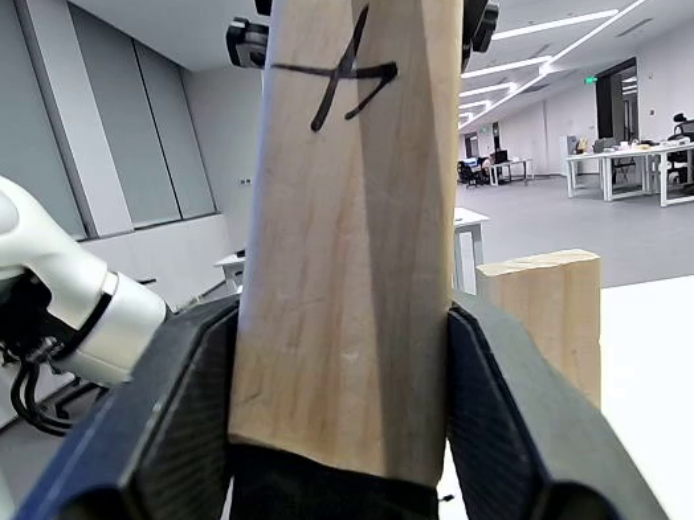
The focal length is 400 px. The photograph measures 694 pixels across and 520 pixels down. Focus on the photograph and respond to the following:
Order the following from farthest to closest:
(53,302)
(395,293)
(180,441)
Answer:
(53,302)
(395,293)
(180,441)

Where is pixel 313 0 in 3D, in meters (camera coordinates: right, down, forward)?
(-0.007, -0.055, 0.088)

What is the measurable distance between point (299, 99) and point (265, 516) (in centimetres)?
8.3

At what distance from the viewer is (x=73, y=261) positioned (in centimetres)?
25.8

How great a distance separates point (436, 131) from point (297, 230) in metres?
0.035

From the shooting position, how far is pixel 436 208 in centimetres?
8.4

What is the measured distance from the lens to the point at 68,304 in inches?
9.95

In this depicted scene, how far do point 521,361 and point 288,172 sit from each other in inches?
2.21

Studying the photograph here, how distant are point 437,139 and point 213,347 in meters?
0.061

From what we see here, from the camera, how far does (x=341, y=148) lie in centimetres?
8.4

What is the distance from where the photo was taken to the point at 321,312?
79 mm

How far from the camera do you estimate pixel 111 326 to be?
0.269 meters

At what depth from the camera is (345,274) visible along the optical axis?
0.080 m

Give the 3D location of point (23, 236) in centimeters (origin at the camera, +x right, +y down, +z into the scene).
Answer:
(-19.2, -1.4, 23.2)

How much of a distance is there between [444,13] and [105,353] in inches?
11.16

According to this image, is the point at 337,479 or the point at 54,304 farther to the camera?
the point at 54,304

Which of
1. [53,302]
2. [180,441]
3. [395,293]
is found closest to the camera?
[180,441]

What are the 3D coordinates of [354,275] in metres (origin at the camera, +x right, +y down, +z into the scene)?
(0.001, 0.003, 0.080)

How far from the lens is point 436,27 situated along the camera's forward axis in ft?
0.288

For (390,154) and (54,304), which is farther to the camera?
(54,304)

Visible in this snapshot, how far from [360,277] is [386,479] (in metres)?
0.039

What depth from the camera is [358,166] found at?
0.275 ft
